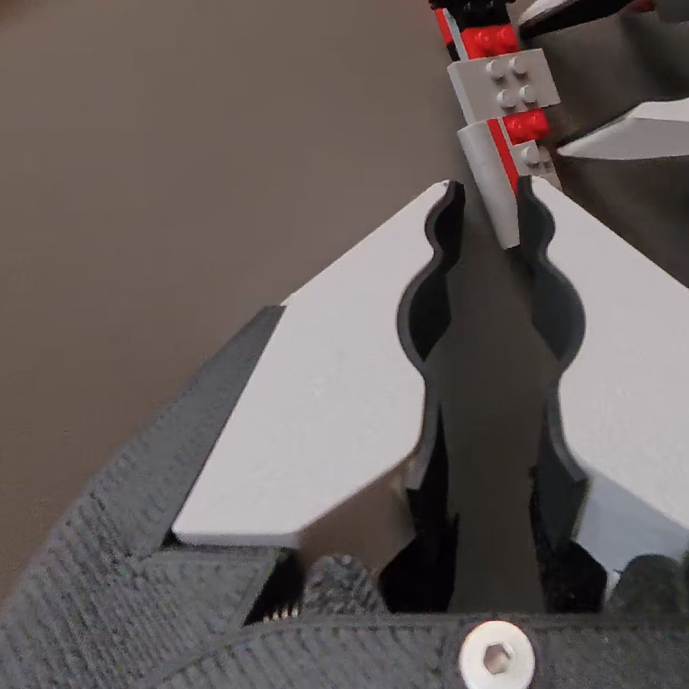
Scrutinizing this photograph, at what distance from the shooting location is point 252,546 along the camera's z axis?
7.2 centimetres

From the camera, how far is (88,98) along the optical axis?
0.121m

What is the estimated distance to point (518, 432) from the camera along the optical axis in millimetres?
156

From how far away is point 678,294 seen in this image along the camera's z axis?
8.6cm

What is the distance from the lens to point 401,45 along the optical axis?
0.476ft

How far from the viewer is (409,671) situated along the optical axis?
2.15 inches

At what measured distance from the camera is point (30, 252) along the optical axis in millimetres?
118
